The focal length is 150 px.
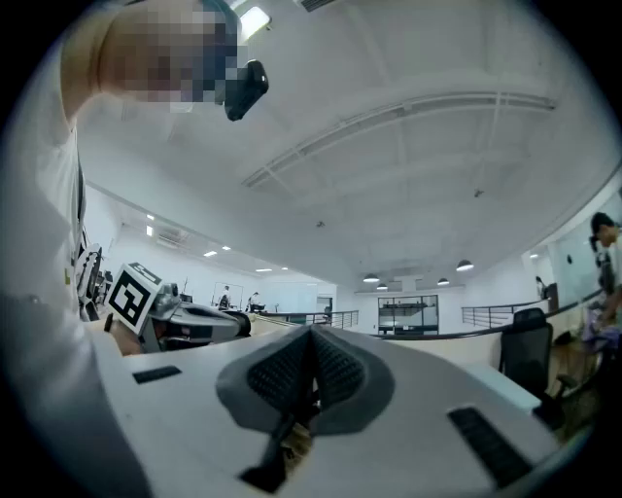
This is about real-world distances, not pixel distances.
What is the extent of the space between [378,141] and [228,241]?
301.4cm

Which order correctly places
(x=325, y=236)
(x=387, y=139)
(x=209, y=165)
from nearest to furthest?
(x=387, y=139) < (x=209, y=165) < (x=325, y=236)

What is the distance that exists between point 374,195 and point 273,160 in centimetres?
222.3

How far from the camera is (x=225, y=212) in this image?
2.395 metres

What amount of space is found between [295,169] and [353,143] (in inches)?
44.26

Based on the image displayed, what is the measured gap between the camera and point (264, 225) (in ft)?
10.065

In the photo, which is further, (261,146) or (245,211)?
(245,211)

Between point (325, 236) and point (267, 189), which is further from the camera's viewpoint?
point (325, 236)

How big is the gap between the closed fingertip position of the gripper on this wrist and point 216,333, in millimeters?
171

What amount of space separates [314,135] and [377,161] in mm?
1239

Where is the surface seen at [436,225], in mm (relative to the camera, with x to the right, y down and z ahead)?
(3645, -756, 3535)

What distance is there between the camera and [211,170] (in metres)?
2.143

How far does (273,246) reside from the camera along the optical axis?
324.0 cm

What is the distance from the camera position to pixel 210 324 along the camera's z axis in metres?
0.177

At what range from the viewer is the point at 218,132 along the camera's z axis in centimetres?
165.6

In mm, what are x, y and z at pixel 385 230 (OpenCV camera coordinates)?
(2216, -636, 4195)

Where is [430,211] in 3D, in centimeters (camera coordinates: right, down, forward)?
(303.7, -101.9, 315.0)

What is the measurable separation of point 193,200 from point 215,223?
52.0cm

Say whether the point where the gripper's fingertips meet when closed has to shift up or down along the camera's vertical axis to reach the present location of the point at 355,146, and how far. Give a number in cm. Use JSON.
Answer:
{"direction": "up", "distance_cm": 172.9}

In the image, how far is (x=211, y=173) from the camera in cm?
214.8

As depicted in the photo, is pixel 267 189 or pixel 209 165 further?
pixel 267 189

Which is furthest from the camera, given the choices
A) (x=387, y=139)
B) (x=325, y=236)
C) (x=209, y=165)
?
(x=325, y=236)

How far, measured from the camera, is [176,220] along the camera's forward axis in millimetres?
1752

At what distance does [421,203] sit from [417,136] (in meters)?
1.794

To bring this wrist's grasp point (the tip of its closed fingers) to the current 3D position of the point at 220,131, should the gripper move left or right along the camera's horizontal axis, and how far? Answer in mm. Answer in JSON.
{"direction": "left", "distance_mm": 1390}

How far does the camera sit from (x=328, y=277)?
16.551 ft

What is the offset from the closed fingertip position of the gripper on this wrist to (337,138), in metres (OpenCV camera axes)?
(0.354, -1.602, 1.622)
